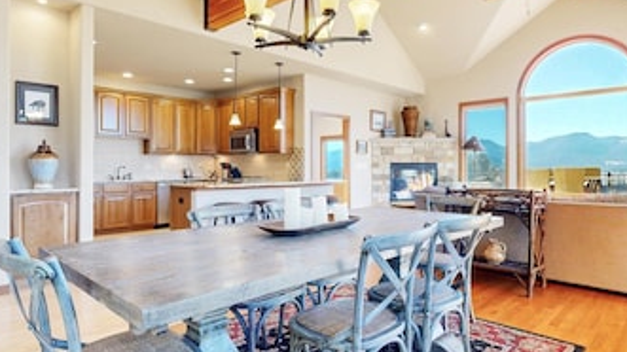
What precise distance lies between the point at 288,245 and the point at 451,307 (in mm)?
880

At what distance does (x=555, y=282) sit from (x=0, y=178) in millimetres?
4978

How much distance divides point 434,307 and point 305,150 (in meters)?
4.93

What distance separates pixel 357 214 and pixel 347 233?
2.57ft

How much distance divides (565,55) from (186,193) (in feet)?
20.9

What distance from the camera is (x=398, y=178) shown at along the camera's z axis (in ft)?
26.0

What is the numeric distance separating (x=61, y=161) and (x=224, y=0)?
2318mm

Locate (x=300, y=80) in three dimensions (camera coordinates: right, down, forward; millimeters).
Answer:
(-182, -1551, 6835)

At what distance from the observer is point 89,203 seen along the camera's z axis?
4.15 m

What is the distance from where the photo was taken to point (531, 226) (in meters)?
3.64

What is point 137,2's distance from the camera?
4308 mm

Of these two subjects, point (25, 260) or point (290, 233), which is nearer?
point (25, 260)

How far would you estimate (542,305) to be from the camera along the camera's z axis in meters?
3.35

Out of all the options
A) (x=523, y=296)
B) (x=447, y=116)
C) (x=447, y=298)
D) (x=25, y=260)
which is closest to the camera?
(x=25, y=260)

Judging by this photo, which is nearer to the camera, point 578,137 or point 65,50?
point 65,50

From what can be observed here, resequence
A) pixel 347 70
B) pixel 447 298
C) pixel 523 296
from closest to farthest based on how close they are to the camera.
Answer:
pixel 447 298 < pixel 523 296 < pixel 347 70

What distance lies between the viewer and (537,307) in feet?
10.9

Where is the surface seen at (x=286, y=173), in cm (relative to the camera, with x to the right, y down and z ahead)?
(-42, -6, 733)

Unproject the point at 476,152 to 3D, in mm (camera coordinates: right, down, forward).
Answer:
(3053, -444, 7692)

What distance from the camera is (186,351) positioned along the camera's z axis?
1594 millimetres

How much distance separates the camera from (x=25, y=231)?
3857 millimetres

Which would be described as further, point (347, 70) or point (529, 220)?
point (347, 70)

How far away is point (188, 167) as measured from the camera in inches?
335
